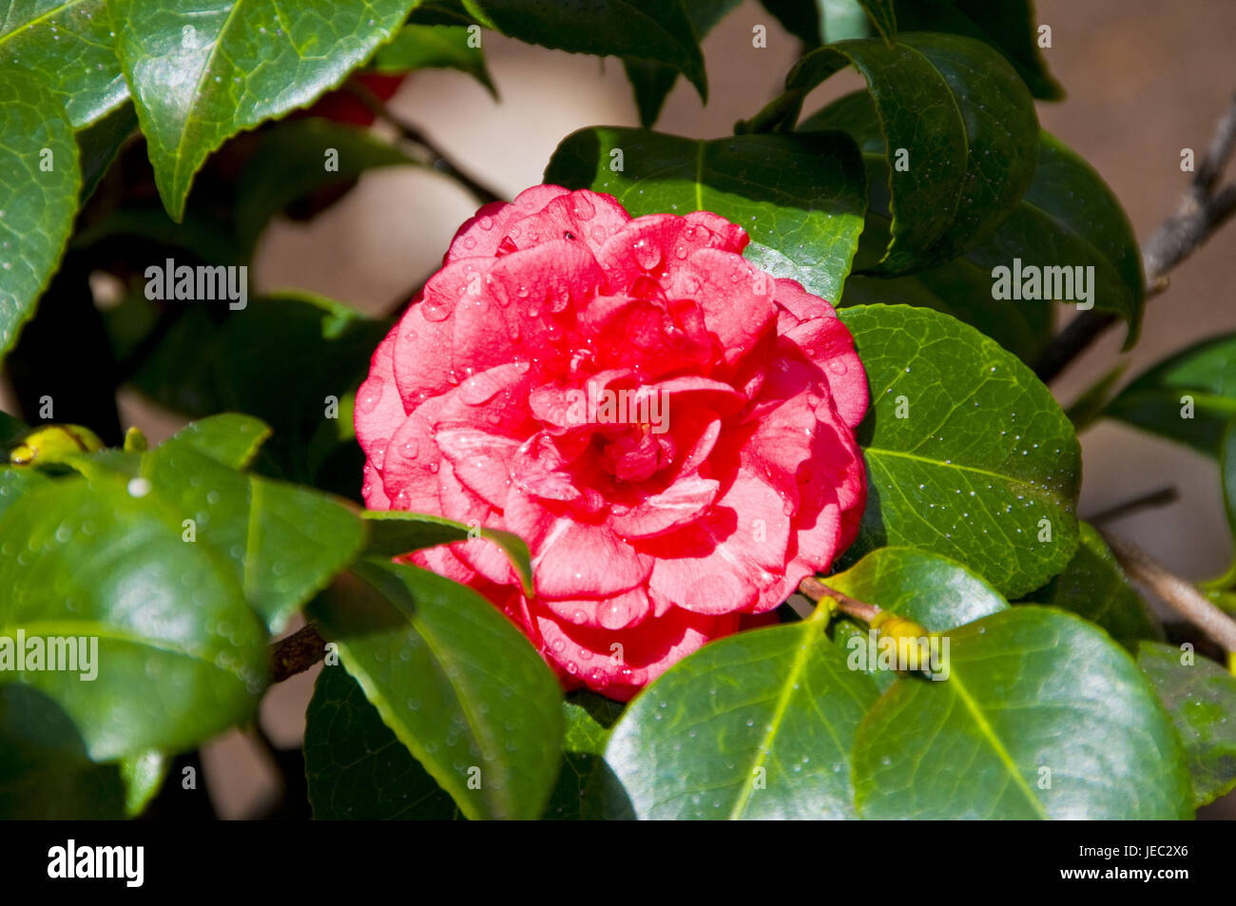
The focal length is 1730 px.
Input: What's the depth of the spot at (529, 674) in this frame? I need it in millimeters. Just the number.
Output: 273
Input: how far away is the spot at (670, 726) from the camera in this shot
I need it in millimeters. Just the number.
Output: 285
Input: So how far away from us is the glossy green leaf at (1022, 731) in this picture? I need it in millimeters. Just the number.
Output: 277
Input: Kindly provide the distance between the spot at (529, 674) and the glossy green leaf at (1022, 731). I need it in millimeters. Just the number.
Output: 79
